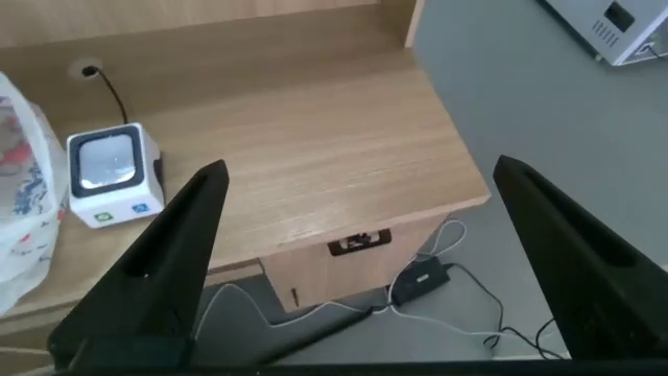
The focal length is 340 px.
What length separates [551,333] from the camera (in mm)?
1120

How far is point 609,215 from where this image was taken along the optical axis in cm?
136.7

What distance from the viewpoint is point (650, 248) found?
1310 mm
